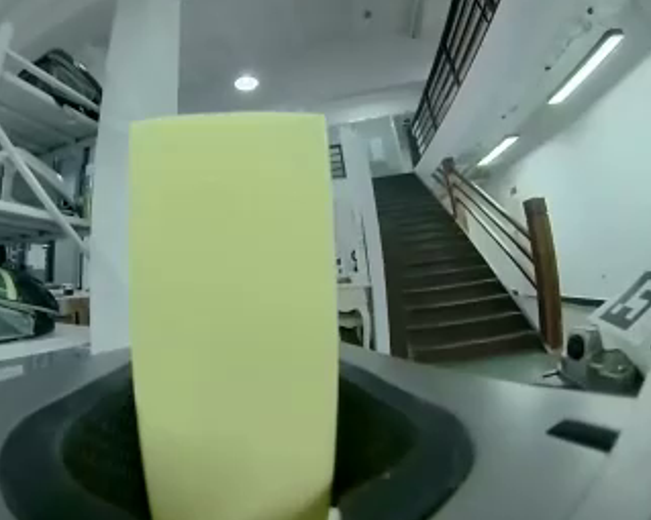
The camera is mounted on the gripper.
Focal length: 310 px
quick check: the surface at <376, 11> or the surface at <25, 133> closer to cam?
Depth-wise, of the surface at <376, 11> and the surface at <25, 133>, the nearer is the surface at <25, 133>.
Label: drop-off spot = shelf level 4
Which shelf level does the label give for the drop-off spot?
Shelf level 4
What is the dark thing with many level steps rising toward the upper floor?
It is a staircase.
Work out whether the surface at <488, 292> or the surface at <268, 241> is the more distant one.
Seen from the camera, of the surface at <488, 292> and the surface at <268, 241> the further one is the surface at <488, 292>.
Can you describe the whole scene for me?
A tall, plain yellow-green block fills the middle of the view, standing in front of a dark, rounded opening in a grey surface. Behind it is a pale indoor space with a staircase on the right and cluttered shelves on the left. Several ceiling lights are on.
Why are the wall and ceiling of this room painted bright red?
They aren't red; the wall and ceiling are a pale white.
Which is the more distant of the surface at <41, 129> and the point at <231, 337>?
Between the surface at <41, 129> and the point at <231, 337>, the more distant from the lens is the surface at <41, 129>.
